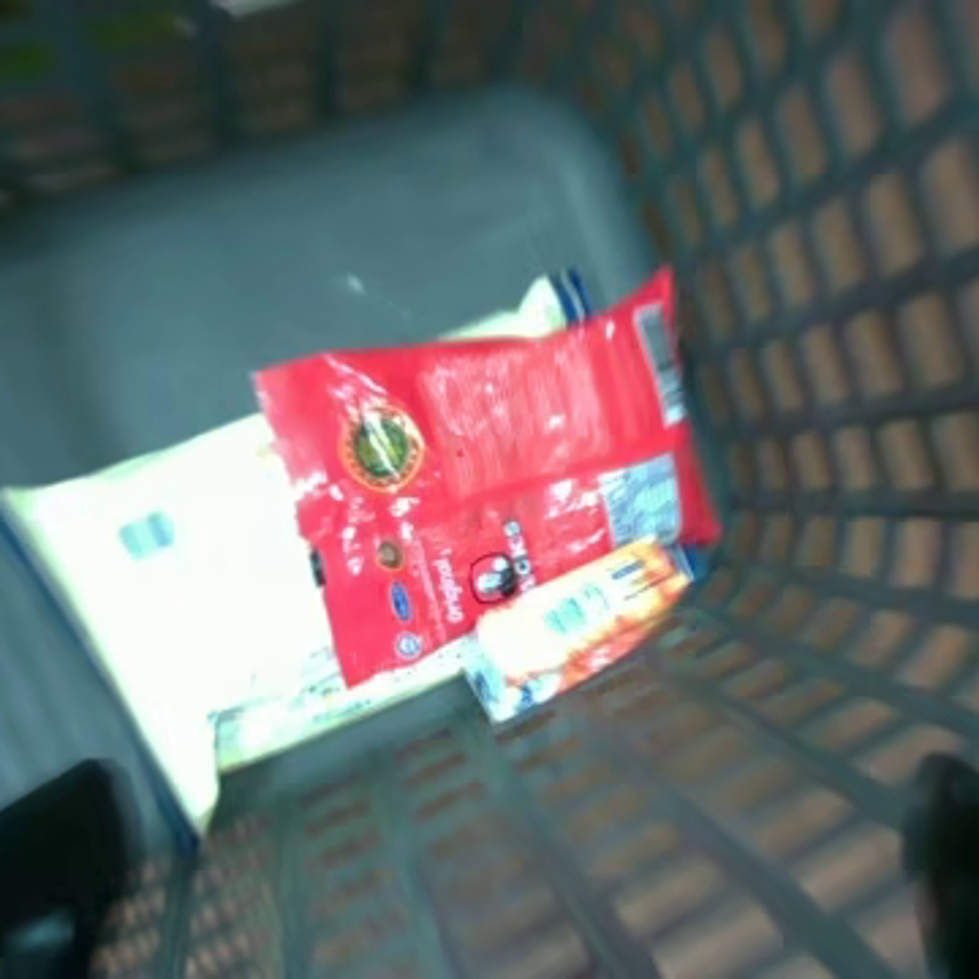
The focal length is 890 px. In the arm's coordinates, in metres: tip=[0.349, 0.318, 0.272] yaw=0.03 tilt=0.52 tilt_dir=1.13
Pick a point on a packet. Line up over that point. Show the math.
Packet: at (488, 460)
Going straight down, the gripper lands at: (362, 592)
Error right in the picture ≈ 0.043 m
Error up in the picture ≈ 0.046 m
Picture right, in the arm's axes = (cos(yaw), sin(yaw)) = (cos(0.03), sin(0.03)) = (1.000, 0.030)
Picture up, in the arm's axes = (-sin(yaw), cos(yaw)) = (-0.030, 1.000)
Move = error right × picture right + error up × picture up = 0.043 × (1.000, 0.030) + 0.046 × (-0.030, 1.000) = (0.042, 0.047) m
Target = tip + move = (0.349, 0.318) + (0.042, 0.047) = (0.391, 0.365) m
Length of the move = √(0.042² + 0.047²) = 0.063 m
Lined up already (within 0.02 m)? 0.063 ≥ 0.02, so no
